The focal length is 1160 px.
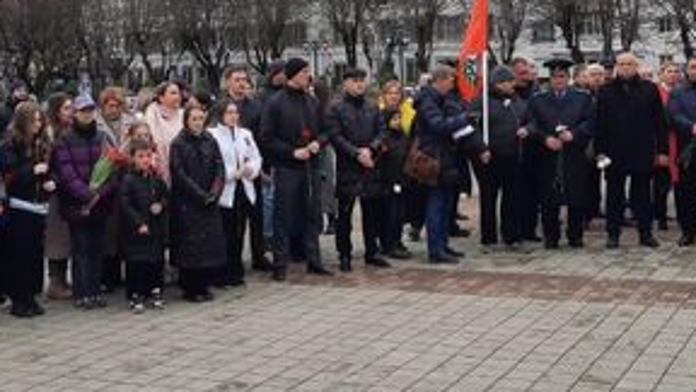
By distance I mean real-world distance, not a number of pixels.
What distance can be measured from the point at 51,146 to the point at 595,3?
44.4 meters

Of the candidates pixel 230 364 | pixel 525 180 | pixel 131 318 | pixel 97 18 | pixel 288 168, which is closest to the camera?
pixel 230 364

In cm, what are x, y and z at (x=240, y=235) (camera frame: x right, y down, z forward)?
(-104, 38, 1114)

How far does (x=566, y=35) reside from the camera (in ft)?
169

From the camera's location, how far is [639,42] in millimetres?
63457

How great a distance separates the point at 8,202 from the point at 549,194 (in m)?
6.17

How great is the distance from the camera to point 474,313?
9534mm

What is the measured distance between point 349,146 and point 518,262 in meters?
2.24

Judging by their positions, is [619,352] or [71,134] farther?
[71,134]

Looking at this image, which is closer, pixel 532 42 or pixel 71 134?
pixel 71 134

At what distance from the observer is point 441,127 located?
1208 cm

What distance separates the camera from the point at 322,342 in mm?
8536

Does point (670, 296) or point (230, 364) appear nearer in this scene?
point (230, 364)

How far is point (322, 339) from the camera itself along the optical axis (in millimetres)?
8622

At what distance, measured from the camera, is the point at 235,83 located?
11673 mm

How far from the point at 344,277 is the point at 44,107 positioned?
334 cm

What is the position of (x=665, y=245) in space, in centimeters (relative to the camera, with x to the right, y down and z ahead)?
(352, 55, 1315)

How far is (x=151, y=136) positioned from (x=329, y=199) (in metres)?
3.81

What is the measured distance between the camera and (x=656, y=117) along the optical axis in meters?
12.6

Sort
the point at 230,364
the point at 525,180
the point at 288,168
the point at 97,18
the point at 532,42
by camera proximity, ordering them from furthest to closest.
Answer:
the point at 532,42 > the point at 97,18 > the point at 525,180 > the point at 288,168 > the point at 230,364

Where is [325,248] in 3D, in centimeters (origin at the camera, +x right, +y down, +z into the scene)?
(-28, 61, 1369)

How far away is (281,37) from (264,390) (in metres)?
55.2

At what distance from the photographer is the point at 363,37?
65.0 meters
